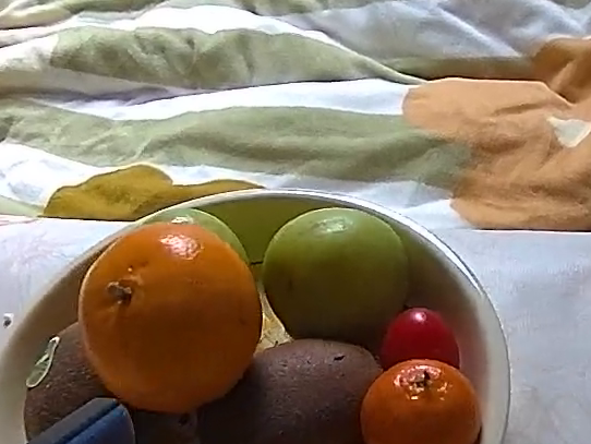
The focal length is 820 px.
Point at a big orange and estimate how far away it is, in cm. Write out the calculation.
Pixel: (171, 314)
Edges: (129, 229), (208, 402)
Size in the image = √((208 − 129)² + (402 − 229)²) = 190 px
Physical size ≈ 6.0 cm
Distance = focal length × physical size ÷ size in the image = 820 × 6.0 ÷ 190 = 25.9 cm
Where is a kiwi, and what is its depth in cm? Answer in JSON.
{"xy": [55, 385], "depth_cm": 26.9}
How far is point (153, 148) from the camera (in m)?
0.749
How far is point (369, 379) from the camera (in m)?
0.267
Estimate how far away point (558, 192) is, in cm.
61.9
